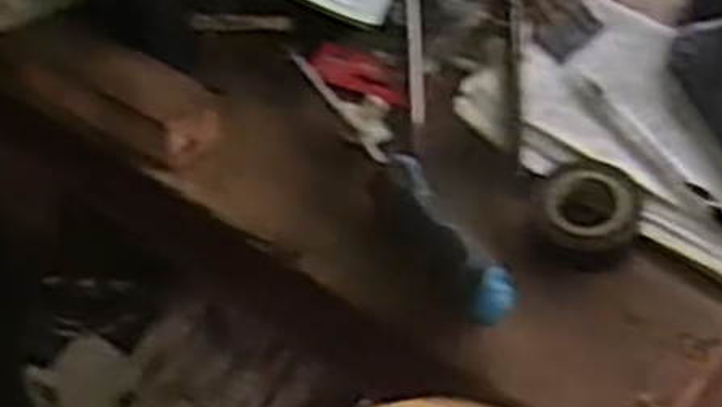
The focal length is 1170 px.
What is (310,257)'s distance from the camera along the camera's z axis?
0.64 metres

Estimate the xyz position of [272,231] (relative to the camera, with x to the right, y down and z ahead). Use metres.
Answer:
(-0.049, 0.016, 0.645)

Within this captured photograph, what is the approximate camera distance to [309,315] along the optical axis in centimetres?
81.3

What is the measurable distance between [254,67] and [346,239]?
0.449ft

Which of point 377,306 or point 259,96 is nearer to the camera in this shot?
point 377,306

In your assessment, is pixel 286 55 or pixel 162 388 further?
pixel 162 388

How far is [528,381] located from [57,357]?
1.540ft

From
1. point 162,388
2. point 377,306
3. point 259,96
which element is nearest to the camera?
point 377,306

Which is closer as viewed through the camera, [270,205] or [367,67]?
[270,205]

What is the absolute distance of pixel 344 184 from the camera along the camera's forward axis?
0.64m

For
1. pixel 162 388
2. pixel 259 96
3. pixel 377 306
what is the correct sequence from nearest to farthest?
pixel 377 306 < pixel 259 96 < pixel 162 388

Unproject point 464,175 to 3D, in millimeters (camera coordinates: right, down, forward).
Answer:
(59, -16, 665)

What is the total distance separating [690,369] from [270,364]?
1.414 ft

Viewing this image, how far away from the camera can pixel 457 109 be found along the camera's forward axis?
70.1cm

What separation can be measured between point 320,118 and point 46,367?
37.1 centimetres

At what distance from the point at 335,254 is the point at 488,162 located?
110 millimetres

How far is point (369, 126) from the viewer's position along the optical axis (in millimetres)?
677

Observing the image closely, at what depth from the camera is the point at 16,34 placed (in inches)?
27.25

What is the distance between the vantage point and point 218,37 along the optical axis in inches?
28.20

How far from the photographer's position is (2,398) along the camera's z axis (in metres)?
0.94

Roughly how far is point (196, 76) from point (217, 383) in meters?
0.28

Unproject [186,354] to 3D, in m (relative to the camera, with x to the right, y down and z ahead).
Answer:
(-0.129, 0.112, 0.871)

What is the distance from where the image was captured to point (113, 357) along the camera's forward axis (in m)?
0.90
